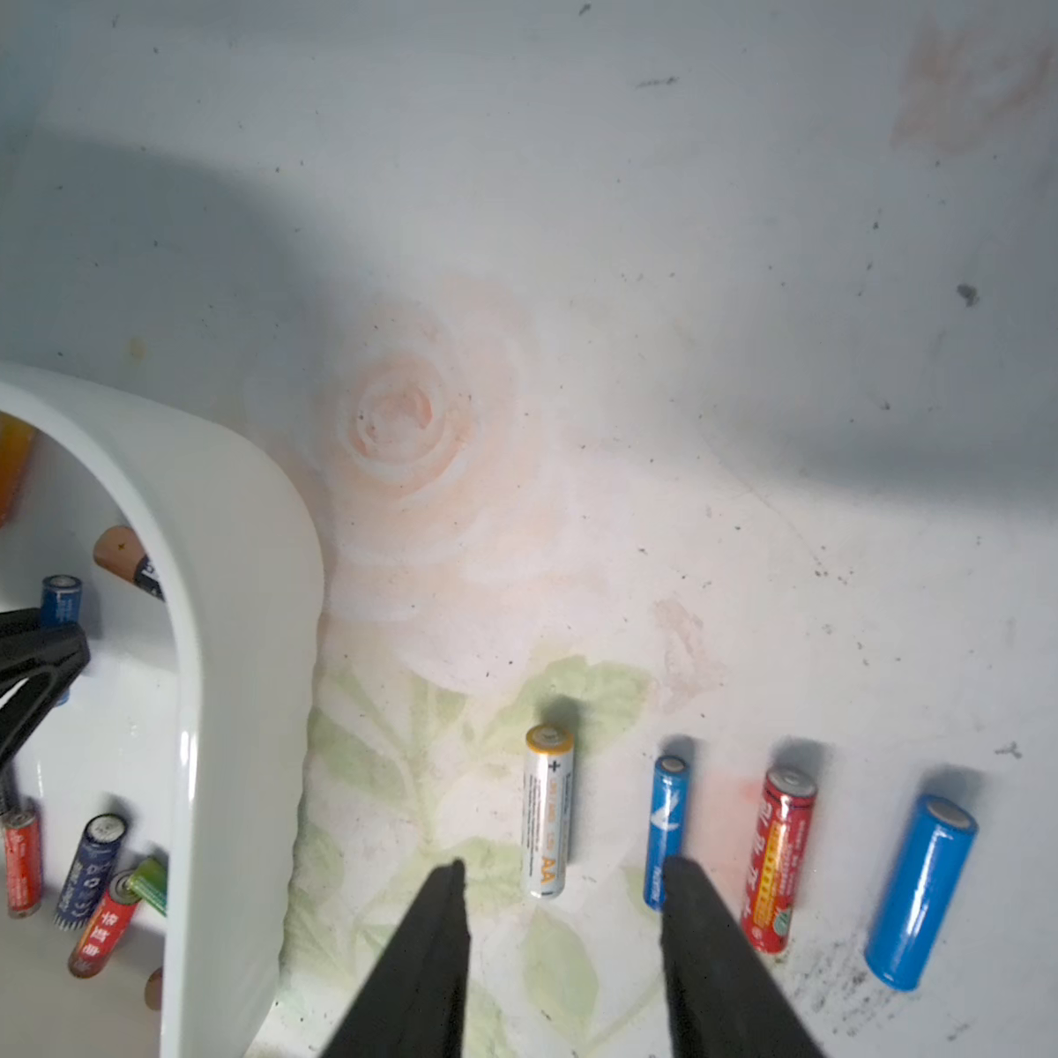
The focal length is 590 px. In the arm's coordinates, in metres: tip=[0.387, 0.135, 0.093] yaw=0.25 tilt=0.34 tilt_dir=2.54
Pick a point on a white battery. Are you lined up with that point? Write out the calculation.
White battery: pixel (550, 747)
Going straight down, the gripper lands at: (613, 670)
Offset right in the picture ≈ -0.016 m
Offset up in the picture ≈ -0.020 m
Picture right, in the arm's axes = (cos(yaw), sin(yaw)) = (cos(0.25), sin(0.25)) = (0.969, 0.247)
Picture up, in the arm's axes = (-sin(yaw), cos(yaw)) = (-0.247, 0.969)
Move = offset right × picture right + offset up × picture up = -0.016 × (0.969, 0.247) + (-0.020) × (-0.247, 0.969) = (-0.011, -0.023) m
Target = tip + move = (0.387, 0.135) + (-0.011, -0.023) = (0.376, 0.112) m
Length of the move = √((-0.011)² + (-0.023)²) = 0.025 m
Lined up (within 0.02 m)? 0.025 ≥ 0.02, so no
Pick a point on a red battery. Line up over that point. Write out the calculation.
Red battery: pixel (791, 791)
Going straight down, the gripper lands at: (613, 670)
Offset right in the picture ≈ 0.050 m
Offset up in the picture ≈ -0.024 m
Picture right, in the arm's axes = (cos(yaw), sin(yaw)) = (cos(0.25), sin(0.25)) = (0.969, 0.247)
Picture up, in the arm's axes = (-sin(yaw), cos(yaw)) = (-0.247, 0.969)
Move = offset right × picture right + offset up × picture up = 0.050 × (0.969, 0.247) + (-0.024) × (-0.247, 0.969) = (0.054, -0.011) m
Target = tip + move = (0.387, 0.135) + (0.054, -0.011) = (0.441, 0.124) m
Length of the move = √(0.054² + (-0.011)²) = 0.055 m
Lined up already (within 0.02 m)? 0.055 ≥ 0.02, so no
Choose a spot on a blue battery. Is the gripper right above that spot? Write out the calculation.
Blue battery: pixel (943, 828)
Going straight down, the gripper lands at: (613, 670)
Offset right in the picture ≈ 0.086 m
Offset up in the picture ≈ -0.026 m
Picture right, in the arm's axes = (cos(yaw), sin(yaw)) = (cos(0.25), sin(0.25)) = (0.969, 0.247)
Picture up, in the arm's axes = (-sin(yaw), cos(yaw)) = (-0.247, 0.969)
Move = offset right × picture right + offset up × picture up = 0.086 × (0.969, 0.247) + (-0.026) × (-0.247, 0.969) = (0.090, -0.004) m
Target = tip + move = (0.387, 0.135) + (0.090, -0.004) = (0.477, 0.131) m
Length of the move = √(0.090² + (-0.004)²) = 0.090 m
Lined up (within 0.02 m)? 0.090 ≥ 0.02, so no
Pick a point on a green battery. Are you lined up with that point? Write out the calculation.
Green battery: pixel (150, 872)
Going straight down, the gripper lands at: (613, 670)
Offset right in the picture ≈ -0.170 m
Offset up in the picture ≈ -0.090 m
Picture right, in the arm's axes = (cos(yaw), sin(yaw)) = (cos(0.25), sin(0.25)) = (0.969, 0.247)
Picture up, in the arm's axes = (-sin(yaw), cos(yaw)) = (-0.247, 0.969)
Move = offset right × picture right + offset up × picture up = -0.170 × (0.969, 0.247) + (-0.090) × (-0.247, 0.969) = (-0.143, -0.129) m
Target = tip + move = (0.387, 0.135) + (-0.143, -0.129) = (0.244, 0.006) m
Length of the move = √((-0.143)² + (-0.129)²) = 0.193 m
Lined up (within 0.02 m)? 0.193 ≥ 0.02, so no
